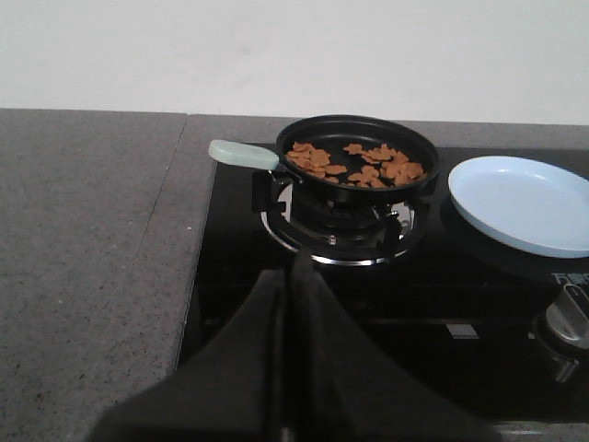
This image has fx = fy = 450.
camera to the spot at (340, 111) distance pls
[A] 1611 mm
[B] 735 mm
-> B
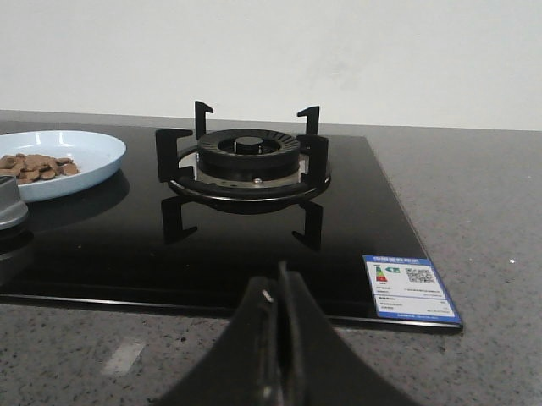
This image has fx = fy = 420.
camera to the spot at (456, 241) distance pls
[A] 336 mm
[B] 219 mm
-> A
